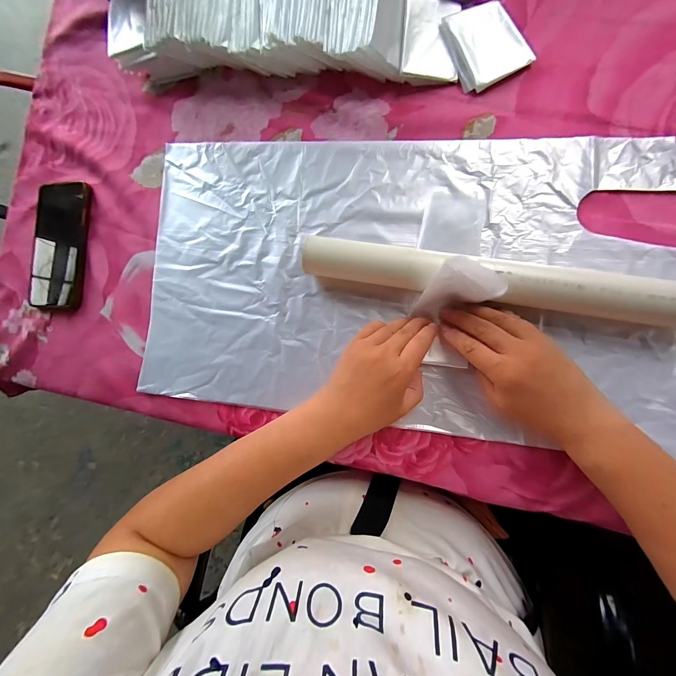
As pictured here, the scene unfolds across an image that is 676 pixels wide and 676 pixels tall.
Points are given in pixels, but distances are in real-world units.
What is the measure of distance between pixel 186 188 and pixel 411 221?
267 millimetres

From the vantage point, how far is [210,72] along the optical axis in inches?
13.58

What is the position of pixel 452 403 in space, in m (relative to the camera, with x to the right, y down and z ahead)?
(0.115, 0.066, 0.291)

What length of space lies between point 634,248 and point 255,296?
378 mm

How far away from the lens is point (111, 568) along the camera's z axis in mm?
212

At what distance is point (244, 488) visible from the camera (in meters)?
0.244

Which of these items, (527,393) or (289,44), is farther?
(289,44)

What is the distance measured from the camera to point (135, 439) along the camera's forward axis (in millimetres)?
986

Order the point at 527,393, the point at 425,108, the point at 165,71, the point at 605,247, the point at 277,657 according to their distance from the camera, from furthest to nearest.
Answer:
the point at 165,71 → the point at 425,108 → the point at 605,247 → the point at 527,393 → the point at 277,657

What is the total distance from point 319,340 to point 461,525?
0.253 m

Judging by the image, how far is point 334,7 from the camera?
28.8 cm

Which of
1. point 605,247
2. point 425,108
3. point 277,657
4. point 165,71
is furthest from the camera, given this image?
point 165,71

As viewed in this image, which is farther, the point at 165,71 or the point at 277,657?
the point at 165,71

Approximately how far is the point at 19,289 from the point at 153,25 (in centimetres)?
35.5

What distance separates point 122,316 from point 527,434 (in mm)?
464

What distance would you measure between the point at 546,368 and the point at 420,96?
0.305 m

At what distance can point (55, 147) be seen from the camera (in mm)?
373

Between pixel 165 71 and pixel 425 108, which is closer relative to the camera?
pixel 425 108

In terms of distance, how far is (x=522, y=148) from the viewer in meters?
0.291

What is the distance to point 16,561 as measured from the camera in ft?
3.366

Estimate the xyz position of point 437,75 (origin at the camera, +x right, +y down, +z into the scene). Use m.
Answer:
(0.105, -0.275, 0.302)

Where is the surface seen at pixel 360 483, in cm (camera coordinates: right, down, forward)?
(2.6, 16.9, 33.6)

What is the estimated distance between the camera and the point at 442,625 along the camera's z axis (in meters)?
0.184
